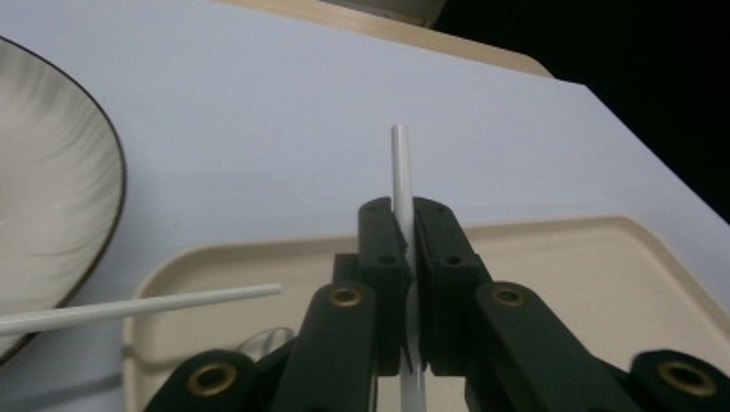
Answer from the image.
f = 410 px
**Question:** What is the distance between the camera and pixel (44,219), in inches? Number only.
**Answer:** 5.9

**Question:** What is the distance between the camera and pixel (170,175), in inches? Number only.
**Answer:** 7.7

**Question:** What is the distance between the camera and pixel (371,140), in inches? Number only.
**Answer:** 11.1

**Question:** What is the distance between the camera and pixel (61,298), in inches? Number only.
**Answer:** 4.5

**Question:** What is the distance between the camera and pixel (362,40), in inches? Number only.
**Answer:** 15.0

